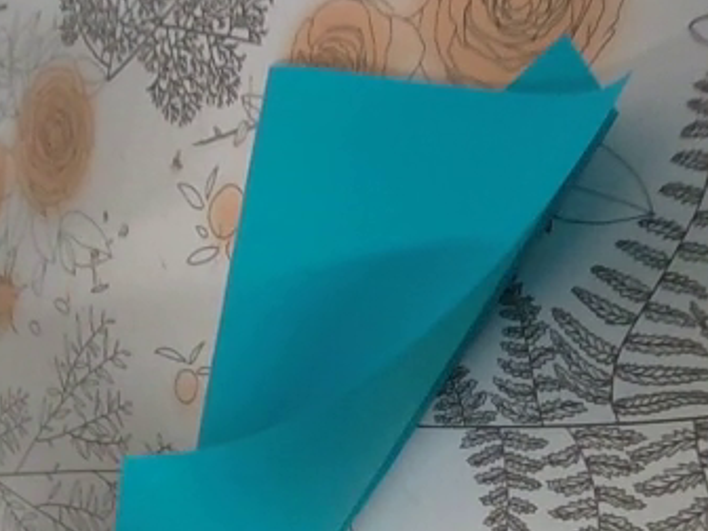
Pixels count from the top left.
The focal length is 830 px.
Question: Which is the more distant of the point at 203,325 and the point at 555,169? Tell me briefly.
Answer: The point at 203,325 is more distant.

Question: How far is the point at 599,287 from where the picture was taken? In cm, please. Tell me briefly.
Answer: 13.0 centimeters.

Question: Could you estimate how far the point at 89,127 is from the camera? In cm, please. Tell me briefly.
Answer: 22.7 centimeters or so.

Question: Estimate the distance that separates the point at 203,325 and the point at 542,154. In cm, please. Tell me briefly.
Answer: approx 9.7 centimeters

